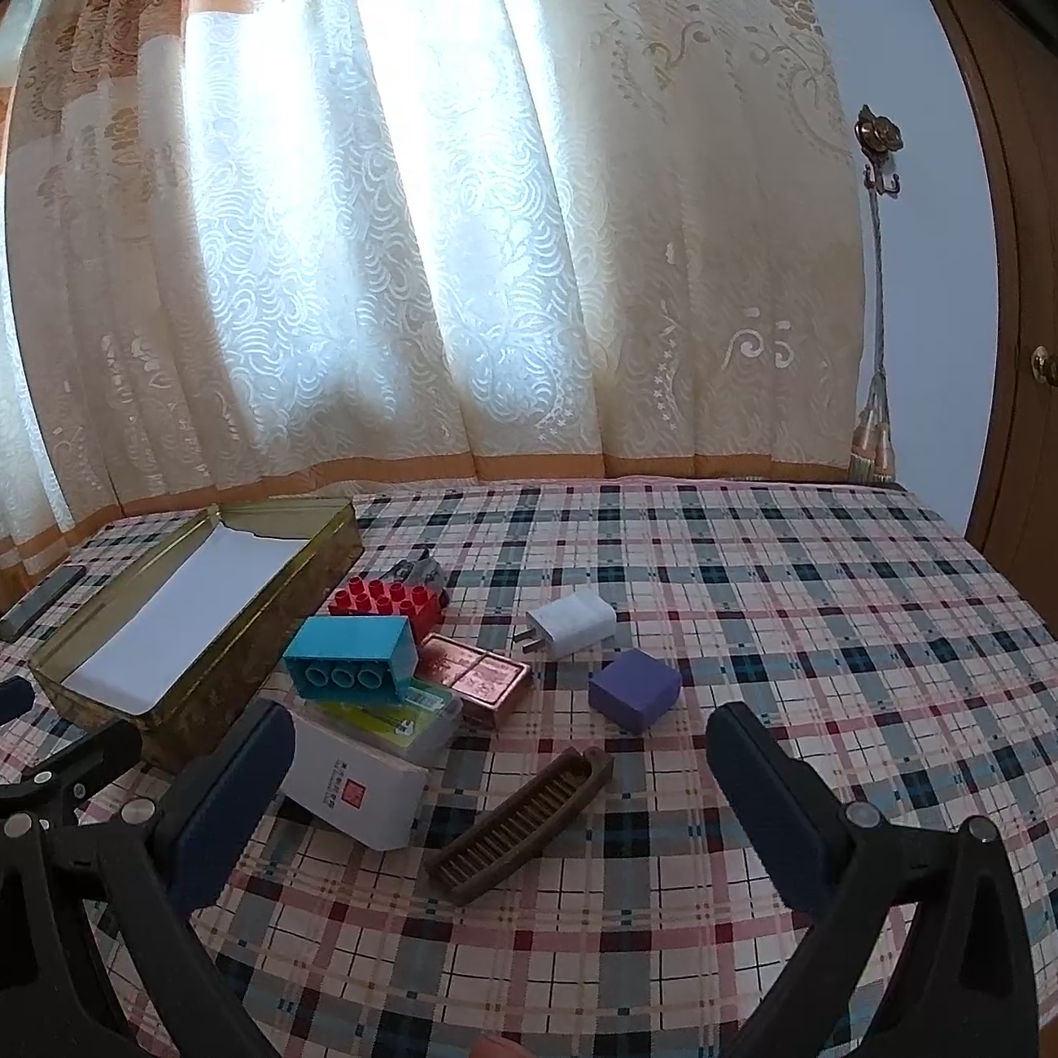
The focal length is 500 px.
If the camera moved only as far as the brown comb at <508, 835> is away, would it still fall short of the white charger at <571, 622>?

Yes.

Which side of the red block at <417, 604>, right or left in the image, would need padding to protect it from a sideways knock against the purple cube at <635, 688>?

Right.

Which is safer from a crop that removes the top part of the photo, the brown comb at <508, 835> or the white charger at <571, 622>?

The brown comb.

If a level laser beam moves upward across the image from its bottom, which of the white charger at <571, 622> or the brown comb at <508, 835> does it cross first?

The brown comb.

If the red block at <417, 604> were packed so it is in the same image column as the purple cube at <635, 688>, would that mean pushing it right?

Yes.

